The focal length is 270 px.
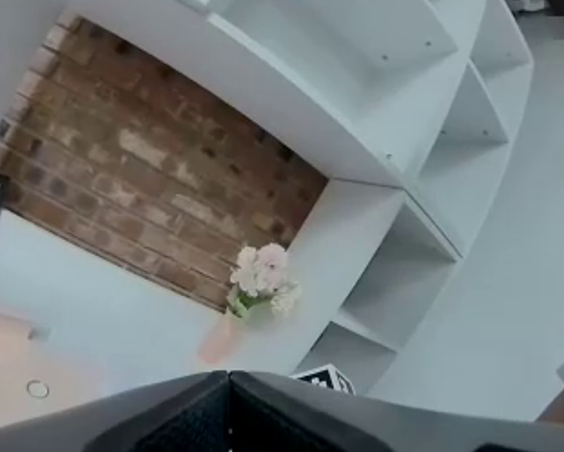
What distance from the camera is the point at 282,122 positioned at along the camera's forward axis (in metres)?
0.499

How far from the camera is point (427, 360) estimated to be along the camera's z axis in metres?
0.588

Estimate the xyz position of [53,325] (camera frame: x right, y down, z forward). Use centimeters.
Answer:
(-36.9, 16.6, 33.5)

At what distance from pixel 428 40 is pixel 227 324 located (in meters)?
0.726

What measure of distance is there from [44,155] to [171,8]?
0.436m

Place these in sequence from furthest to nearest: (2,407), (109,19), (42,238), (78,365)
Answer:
1. (42,238)
2. (109,19)
3. (78,365)
4. (2,407)

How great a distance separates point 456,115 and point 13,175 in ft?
3.536

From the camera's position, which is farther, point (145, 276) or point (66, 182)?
point (145, 276)

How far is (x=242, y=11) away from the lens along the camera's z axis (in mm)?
500

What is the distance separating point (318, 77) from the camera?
603 millimetres

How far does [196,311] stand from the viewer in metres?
0.604

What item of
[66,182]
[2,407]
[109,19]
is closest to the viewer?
[2,407]

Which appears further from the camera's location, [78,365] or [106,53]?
[106,53]

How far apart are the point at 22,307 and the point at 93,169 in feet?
1.076

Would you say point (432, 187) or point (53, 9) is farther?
point (432, 187)

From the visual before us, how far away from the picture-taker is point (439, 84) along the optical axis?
0.492 meters

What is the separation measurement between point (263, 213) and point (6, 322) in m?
0.584

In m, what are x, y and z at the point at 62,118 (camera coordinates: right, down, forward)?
(-0.461, -0.242, 0.453)

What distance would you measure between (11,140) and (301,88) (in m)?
0.612

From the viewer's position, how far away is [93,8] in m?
0.330

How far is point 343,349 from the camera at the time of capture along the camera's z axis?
710mm

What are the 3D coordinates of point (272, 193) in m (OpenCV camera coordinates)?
(-0.022, -0.084, 0.701)

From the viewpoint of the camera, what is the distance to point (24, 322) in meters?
0.252
